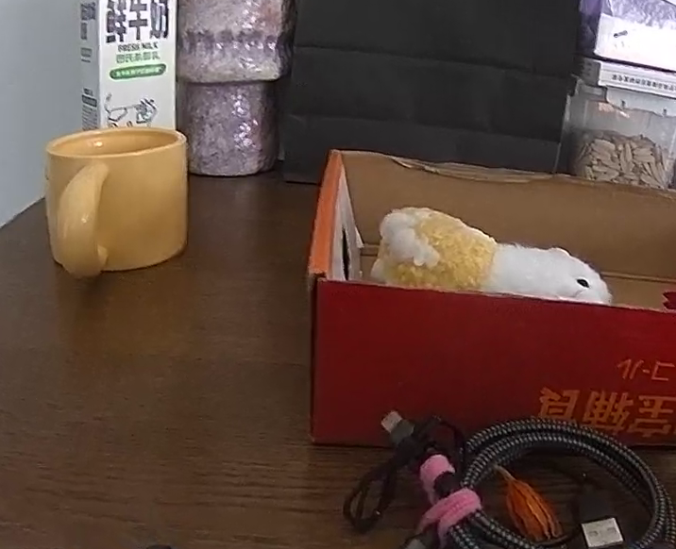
Depth order question: does point (554, 79) come after point (580, 518) going away from the camera? (Y/N)
Y.
What depth would a depth sensor at the camera report for point (137, 131)?
About 49.1 centimetres.
I want to know how far point (186, 297) is from the camera.
About 40.7 centimetres.
